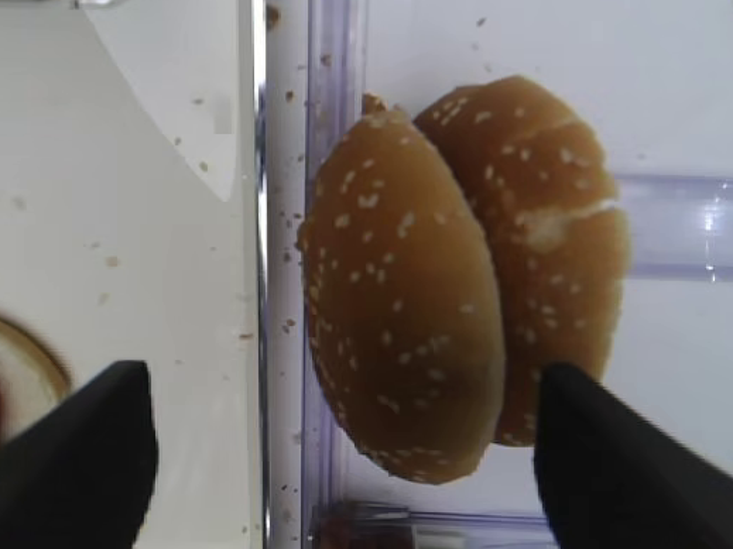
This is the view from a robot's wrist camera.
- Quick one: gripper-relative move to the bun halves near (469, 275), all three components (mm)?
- Right by 23 mm; up by 18 mm; forward by 19 mm.
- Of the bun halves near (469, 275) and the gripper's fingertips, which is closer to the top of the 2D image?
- The bun halves near (469, 275).
